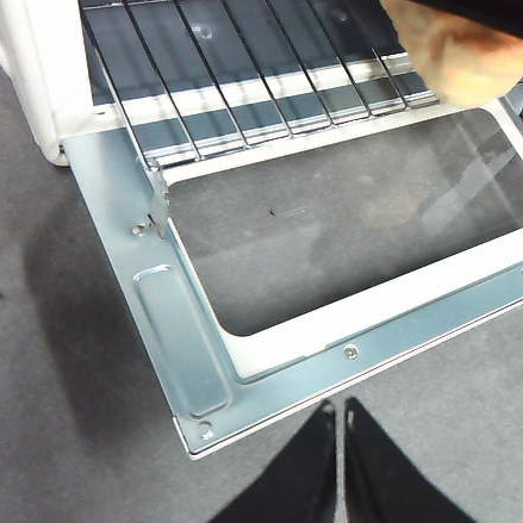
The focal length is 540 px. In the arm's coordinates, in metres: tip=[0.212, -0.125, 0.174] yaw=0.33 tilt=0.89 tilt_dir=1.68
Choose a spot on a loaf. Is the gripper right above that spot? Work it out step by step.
Loaf: pixel (468, 56)
Spot straight below the gripper: (260, 490)
Offset right in the image ~ 0.065 m
Offset up in the image ~ 0.169 m
Image right, in the arm's axes = (cos(yaw), sin(yaw)) = (cos(0.33), sin(0.33)) = (0.946, 0.324)
Image up, in the arm's axes = (-sin(yaw), cos(yaw)) = (-0.324, 0.946)
Move = offset right * image right + offset up * image up = 0.065 * (0.946, 0.324) + 0.169 * (-0.324, 0.946) = (0.007, 0.181) m
Goal = tip + move = (0.212, -0.125) + (0.007, 0.181) = (0.219, 0.056) m
Length of the move = sqrt(0.007**2 + 0.181**2) = 0.181 m
Lined up (within 0.02 m)? 0.181 >= 0.02, so no
